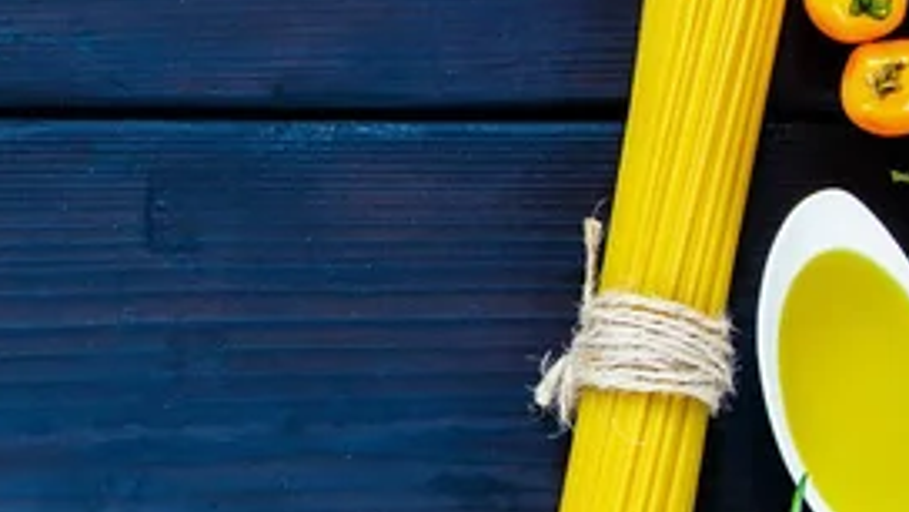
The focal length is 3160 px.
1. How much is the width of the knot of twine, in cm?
4.2
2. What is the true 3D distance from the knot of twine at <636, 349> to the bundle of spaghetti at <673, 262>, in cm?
2.2
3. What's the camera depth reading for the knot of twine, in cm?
71.5
